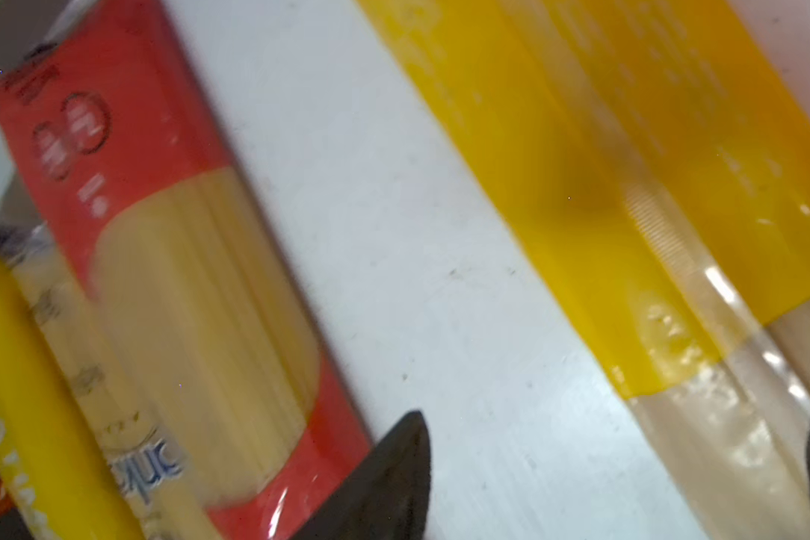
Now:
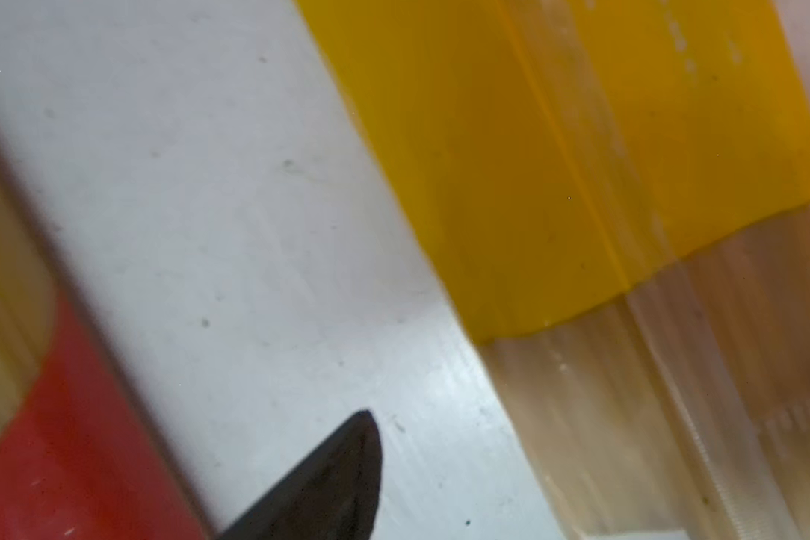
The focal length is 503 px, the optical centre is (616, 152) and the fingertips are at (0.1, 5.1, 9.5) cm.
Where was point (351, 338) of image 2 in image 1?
[497, 394]
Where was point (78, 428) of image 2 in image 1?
[334, 444]
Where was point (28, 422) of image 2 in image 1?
[308, 439]
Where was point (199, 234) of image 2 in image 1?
[399, 316]
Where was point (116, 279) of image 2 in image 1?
[351, 343]
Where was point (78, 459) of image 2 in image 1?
[334, 465]
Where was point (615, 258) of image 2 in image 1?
[711, 331]
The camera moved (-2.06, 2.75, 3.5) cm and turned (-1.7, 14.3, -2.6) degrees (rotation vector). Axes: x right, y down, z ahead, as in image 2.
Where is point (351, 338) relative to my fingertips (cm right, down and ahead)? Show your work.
Same point in image 1: (497, 394)
Lens distortion: small, but non-square pixels can throw off triangulation
Depth by eye ~ 13.2 cm
Right of the camera ~ -6.9 cm
Down from the camera ~ 4.6 cm
From the fingertips = (right, down, depth) - fingertips = (-6.9, 4.6, 13.2) - (0.1, 5.1, 9.5) = (-7.0, -0.5, 3.7) cm
Between the fingers? no
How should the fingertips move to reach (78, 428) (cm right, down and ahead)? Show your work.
Same point in image 1: (334, 444)
Lens distortion: small
Corrected for the turn = (334, 444) rotated by (1.7, -14.3, 2.6) degrees = (129, 463)
Parallax in x = 129 - 78 = 51 px
Pixels from centre = 129 - 616 = -487 px
Depth = (focal length * move right - pixels from centre * move ahead) / parallax = (503 * (-2.06) - (-487) * 3.5) / 51 = (-1036.18 - (-1704.5)) / 51 = 668.32 / 51 = 13.1 cm
Right of the camera ~ -14.0 cm
Down from the camera ~ 6.7 cm
From the fingertips = (right, down, depth) - fingertips = (-14.0, 6.7, 13.1) - (0.1, 5.1, 9.5) = (-14.1, 1.6, 3.6) cm
Between the fingers? no
